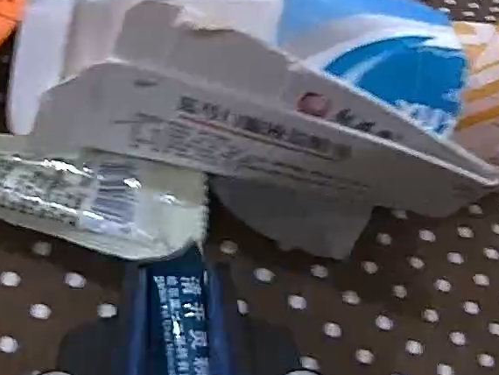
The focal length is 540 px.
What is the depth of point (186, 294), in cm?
10.7
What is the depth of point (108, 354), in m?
0.087
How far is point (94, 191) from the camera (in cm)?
12.2
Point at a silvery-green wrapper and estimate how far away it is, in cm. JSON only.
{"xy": [111, 203], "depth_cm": 12.1}
